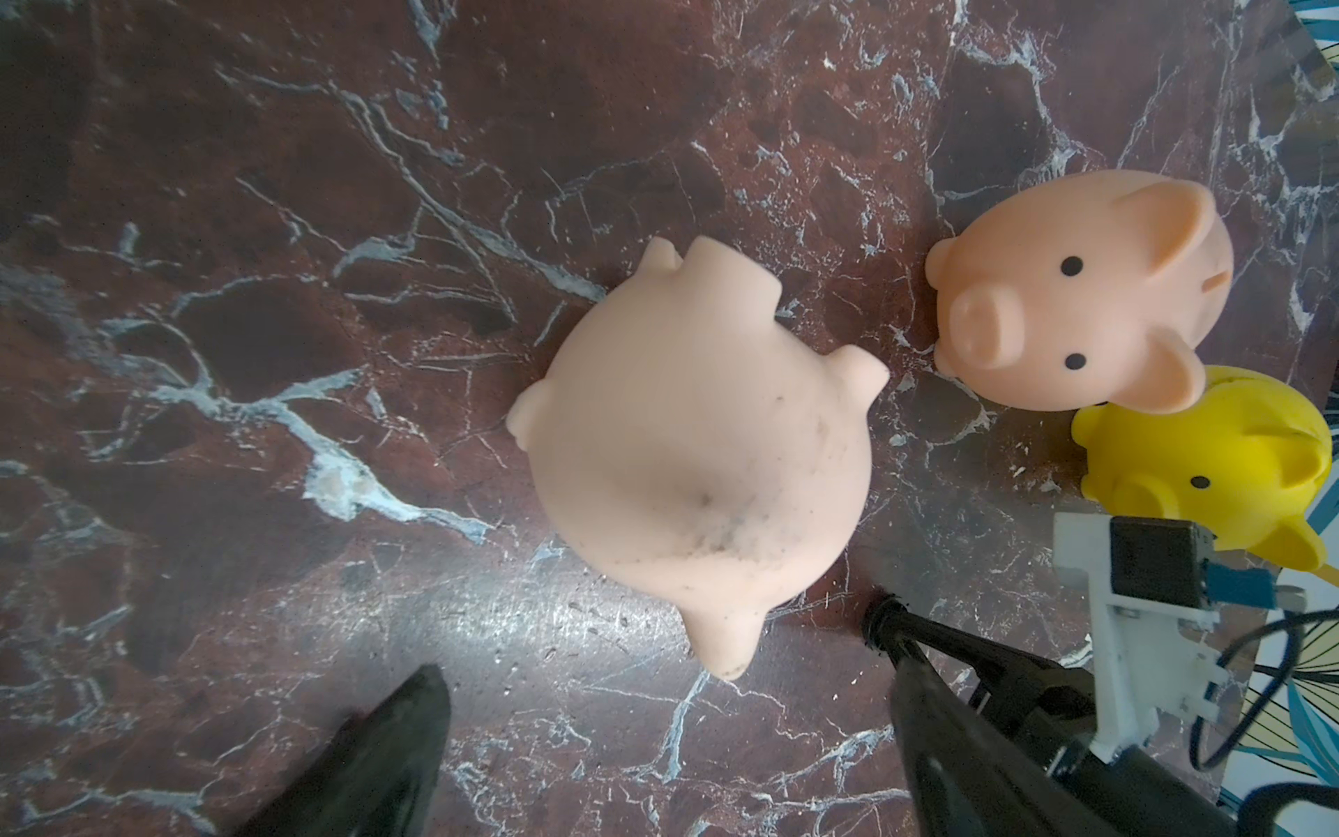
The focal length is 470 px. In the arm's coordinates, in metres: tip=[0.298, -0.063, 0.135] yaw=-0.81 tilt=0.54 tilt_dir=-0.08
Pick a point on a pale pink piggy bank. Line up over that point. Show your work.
Pale pink piggy bank: pixel (695, 464)
Spot straight below the gripper: (603, 584)
Gap right in the image ~ 0.018 m
Gap up in the image ~ 0.036 m
Image right, in the arm's axes = (cos(yaw), sin(yaw)) = (cos(-0.81), sin(-0.81)) = (0.689, -0.724)
Image up, in the arm's axes = (-sin(yaw), cos(yaw)) = (0.724, 0.689)
Move = gap right * image right + gap up * image up = 0.018 * (0.689, -0.724) + 0.036 * (0.724, 0.689) = (0.038, 0.012) m
Goal = tip + move = (0.298, -0.063) + (0.038, 0.012) = (0.336, -0.051) m
Distance to move = sqrt(0.038**2 + 0.012**2) = 0.040 m
Lined up to begin with (within 0.02 m)? 0.040 >= 0.02, so no
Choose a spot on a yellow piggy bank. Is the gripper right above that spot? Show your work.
Yellow piggy bank: pixel (1217, 464)
Spot straight below the gripper: (603, 584)
Gap right in the image ~ 0.355 m
Gap up in the image ~ 0.004 m
Image right, in the arm's axes = (cos(yaw), sin(yaw)) = (cos(-0.81), sin(-0.81)) = (0.689, -0.724)
Image up, in the arm's axes = (-sin(yaw), cos(yaw)) = (0.724, 0.689)
Move = gap right * image right + gap up * image up = 0.355 * (0.689, -0.724) + 0.004 * (0.724, 0.689) = (0.247, -0.254) m
Goal = tip + move = (0.298, -0.063) + (0.247, -0.254) = (0.545, -0.317) m
Distance to move = sqrt(0.247**2 + (-0.254)**2) = 0.354 m
Lined up (within 0.02 m)? 0.354 >= 0.02, so no
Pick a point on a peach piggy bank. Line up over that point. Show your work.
Peach piggy bank: pixel (1073, 289)
Spot straight below the gripper: (603, 584)
Gap right in the image ~ 0.194 m
Gap up in the image ~ 0.086 m
Image right, in the arm's axes = (cos(yaw), sin(yaw)) = (cos(-0.81), sin(-0.81)) = (0.689, -0.724)
Image up, in the arm's axes = (-sin(yaw), cos(yaw)) = (0.724, 0.689)
Move = gap right * image right + gap up * image up = 0.194 * (0.689, -0.724) + 0.086 * (0.724, 0.689) = (0.196, -0.081) m
Goal = tip + move = (0.298, -0.063) + (0.196, -0.081) = (0.494, -0.144) m
Distance to move = sqrt(0.196**2 + (-0.081)**2) = 0.212 m
Lined up to begin with (within 0.02 m)? 0.212 >= 0.02, so no
